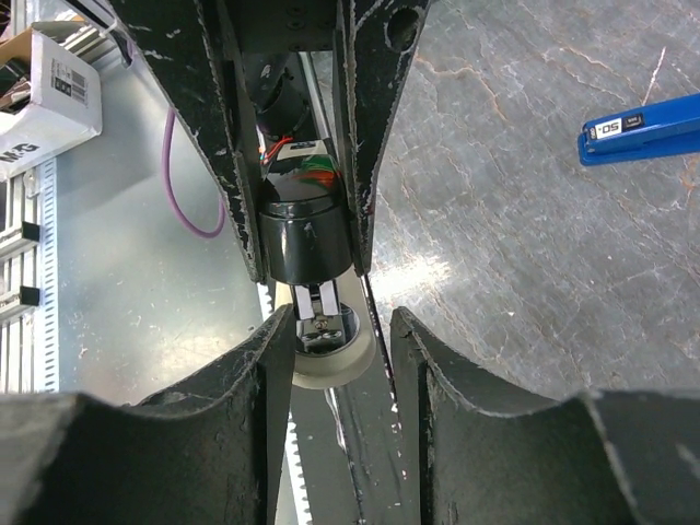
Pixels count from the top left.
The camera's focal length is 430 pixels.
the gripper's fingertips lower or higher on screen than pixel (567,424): higher
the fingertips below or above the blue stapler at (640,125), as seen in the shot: below
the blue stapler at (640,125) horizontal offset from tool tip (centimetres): 24.6 right
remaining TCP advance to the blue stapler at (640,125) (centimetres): 22.6
